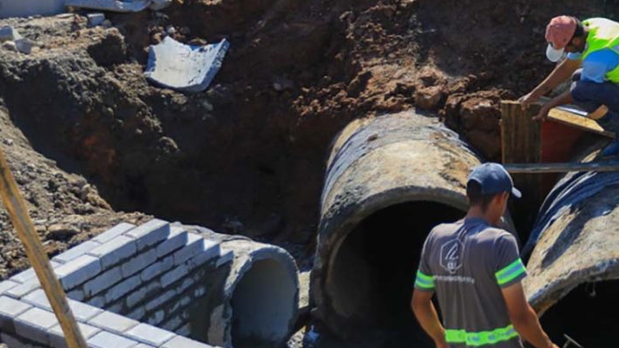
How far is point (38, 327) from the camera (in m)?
4.88
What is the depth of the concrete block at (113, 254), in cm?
564.1
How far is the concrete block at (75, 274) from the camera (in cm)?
543.8
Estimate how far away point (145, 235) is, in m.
5.83
